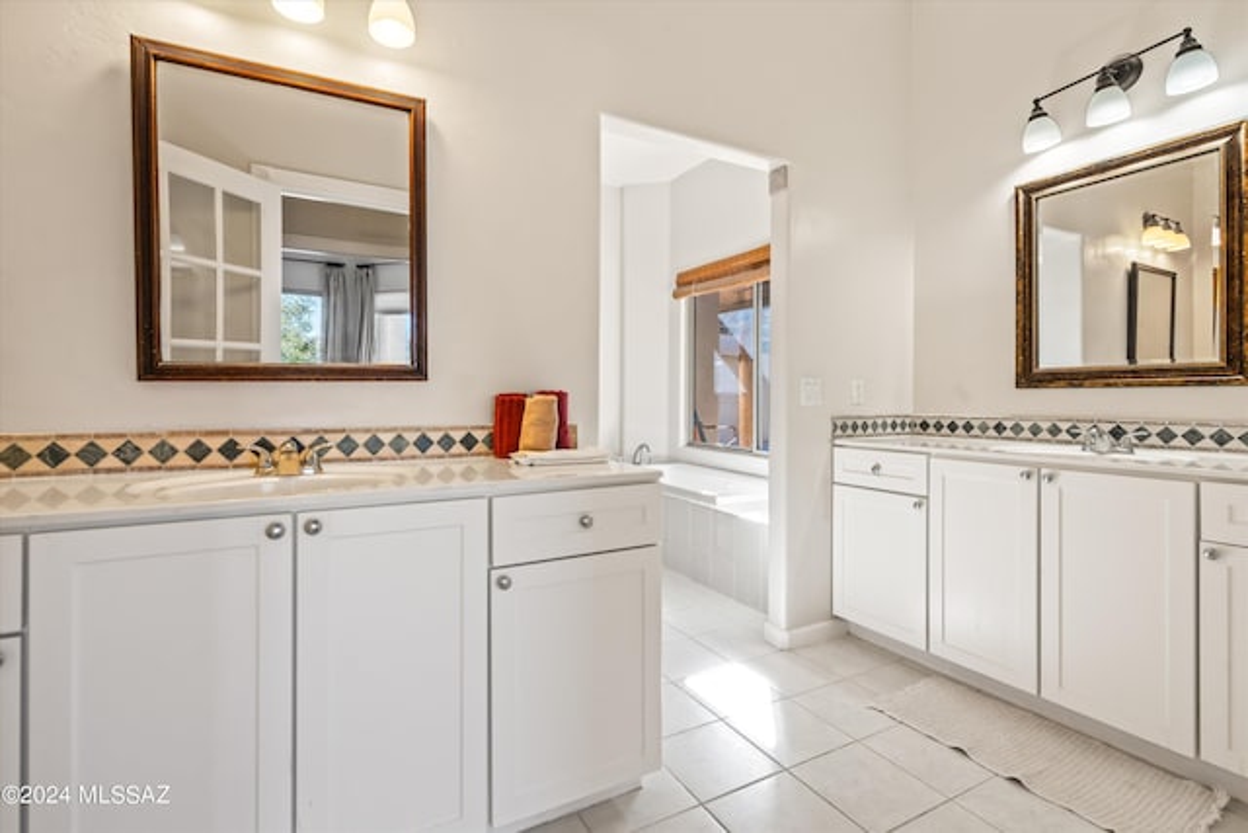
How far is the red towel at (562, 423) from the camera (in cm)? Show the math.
Endpoints: (549, 390), (570, 447)
Actual span ≈ 20.1 cm
Span in the image = √((570 − 549)² + (447 − 390)²) = 61 px
Focal length ≈ 580 px
Depth = focal length × actual span ÷ span in the image = 580 × 20.1 ÷ 61 = 191.1 cm
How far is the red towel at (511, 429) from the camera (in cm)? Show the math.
Endpoints: (510, 392), (504, 458)
Actual span ≈ 21.0 cm
Span in the image = √((510 − 504)² + (458 − 392)²) = 66 px
Depth = focal length × actual span ÷ span in the image = 580 × 21.0 ÷ 66 = 184.5 cm
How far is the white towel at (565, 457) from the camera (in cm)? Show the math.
Endpoints: (510, 459), (608, 455)
Actual span ≈ 27.8 cm
Span in the image = √((608 − 510)² + (459 − 455)²) = 98 px
Depth = focal length × actual span ÷ span in the image = 580 × 27.8 ÷ 98 = 164.5 cm
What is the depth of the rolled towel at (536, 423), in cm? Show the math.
Endpoints: (538, 394), (538, 451)
Actual span ≈ 17.5 cm
Span in the image = 451 − 394 = 57 px
Depth = focal length × actual span ÷ span in the image = 580 × 17.5 ÷ 57 = 178.1 cm
